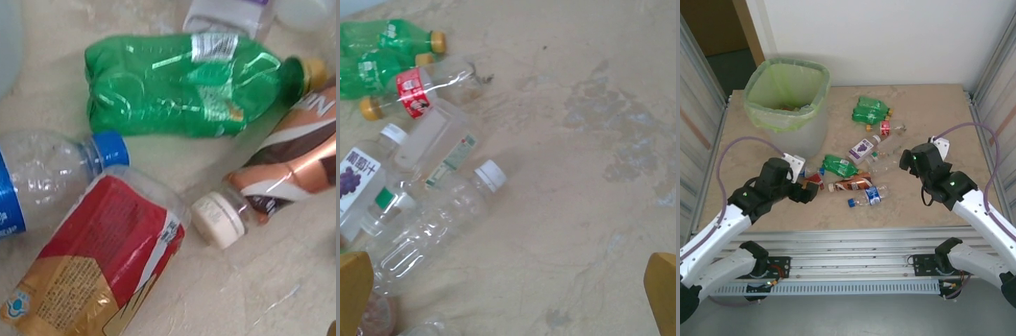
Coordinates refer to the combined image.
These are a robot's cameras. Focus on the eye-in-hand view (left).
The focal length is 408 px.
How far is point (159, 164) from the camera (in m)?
0.273
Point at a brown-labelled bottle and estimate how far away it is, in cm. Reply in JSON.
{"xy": [327, 149], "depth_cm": 22.3}
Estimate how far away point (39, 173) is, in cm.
21.8
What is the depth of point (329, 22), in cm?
28.9
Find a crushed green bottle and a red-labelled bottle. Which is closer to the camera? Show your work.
Crushed green bottle: at (191, 81), depth ~ 25.7 cm
Red-labelled bottle: at (92, 280), depth ~ 19.0 cm
Depths: 19.0 < 25.7
Closer to the camera: red-labelled bottle
